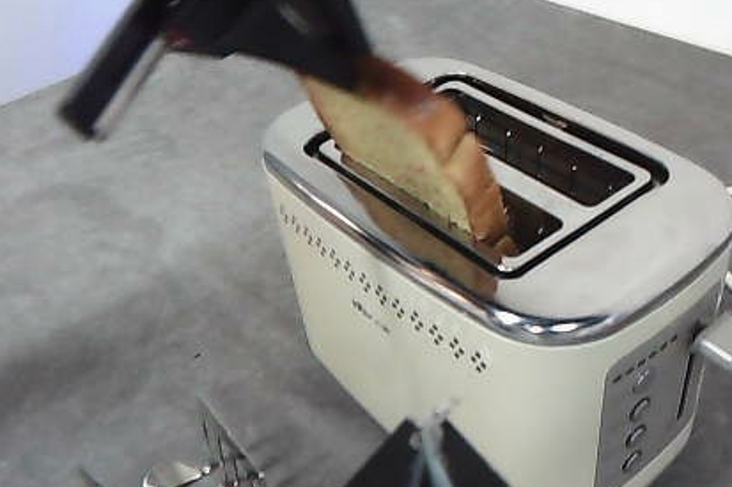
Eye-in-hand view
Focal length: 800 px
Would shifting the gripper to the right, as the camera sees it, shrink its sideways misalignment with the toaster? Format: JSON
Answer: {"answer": "yes"}
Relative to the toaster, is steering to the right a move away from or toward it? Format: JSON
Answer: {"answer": "toward"}
